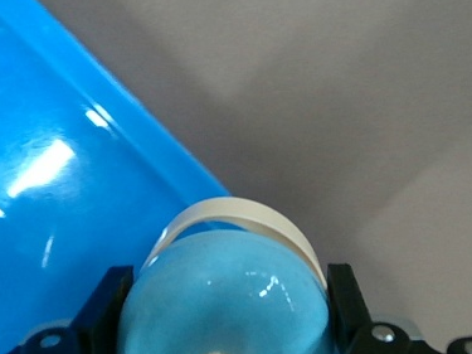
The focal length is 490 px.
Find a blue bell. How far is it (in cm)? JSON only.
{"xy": [233, 314], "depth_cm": 11.8}
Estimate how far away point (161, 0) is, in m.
0.21
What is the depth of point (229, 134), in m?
0.22
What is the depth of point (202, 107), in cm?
21.9
